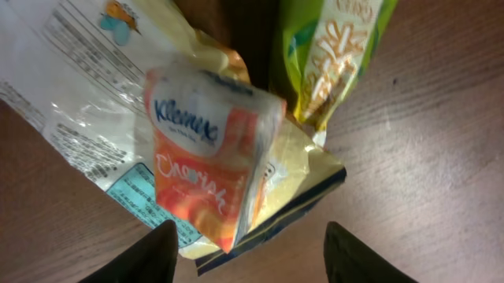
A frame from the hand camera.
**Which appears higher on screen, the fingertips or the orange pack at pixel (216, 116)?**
the orange pack at pixel (216, 116)

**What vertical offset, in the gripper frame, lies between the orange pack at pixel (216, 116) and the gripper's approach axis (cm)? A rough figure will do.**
4 up

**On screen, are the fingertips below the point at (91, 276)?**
no

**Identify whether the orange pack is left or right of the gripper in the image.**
left

